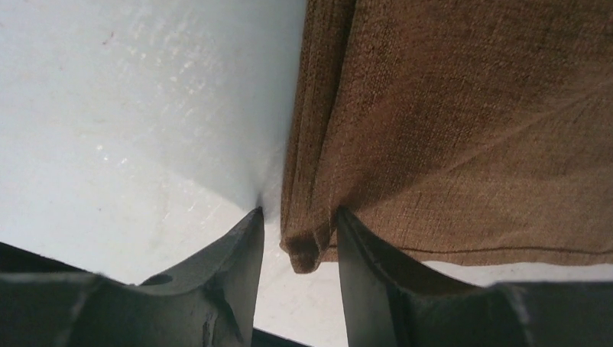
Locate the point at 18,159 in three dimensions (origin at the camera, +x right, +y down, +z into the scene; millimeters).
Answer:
(-108, -5, 121)

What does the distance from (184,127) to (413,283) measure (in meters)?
0.092

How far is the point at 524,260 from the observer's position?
0.583 ft

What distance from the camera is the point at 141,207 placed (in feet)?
0.465

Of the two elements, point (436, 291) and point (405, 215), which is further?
point (405, 215)

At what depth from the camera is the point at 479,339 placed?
36mm

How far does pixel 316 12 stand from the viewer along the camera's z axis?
9.4 centimetres

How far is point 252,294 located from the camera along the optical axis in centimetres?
11.2

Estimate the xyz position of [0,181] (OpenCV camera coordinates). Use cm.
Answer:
(-12.0, 0.3, 12.7)

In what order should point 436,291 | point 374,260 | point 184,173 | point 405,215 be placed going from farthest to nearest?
point 405,215, point 184,173, point 374,260, point 436,291

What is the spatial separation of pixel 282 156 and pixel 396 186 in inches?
1.97

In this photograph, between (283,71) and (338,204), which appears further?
(338,204)

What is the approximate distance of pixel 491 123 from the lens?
0.119m

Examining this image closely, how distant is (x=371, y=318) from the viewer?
72mm

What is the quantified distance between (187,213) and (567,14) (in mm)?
153

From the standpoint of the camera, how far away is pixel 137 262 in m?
0.165

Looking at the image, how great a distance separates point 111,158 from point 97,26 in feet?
0.163

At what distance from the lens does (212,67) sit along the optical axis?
0.348ft

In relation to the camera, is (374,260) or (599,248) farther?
(599,248)

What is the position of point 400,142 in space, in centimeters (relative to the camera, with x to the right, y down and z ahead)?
(3.6, -1.2, 12.7)

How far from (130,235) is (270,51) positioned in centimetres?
11.0

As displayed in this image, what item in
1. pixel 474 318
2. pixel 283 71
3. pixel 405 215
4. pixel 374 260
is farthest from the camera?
pixel 405 215

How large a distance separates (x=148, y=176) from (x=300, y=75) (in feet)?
0.244
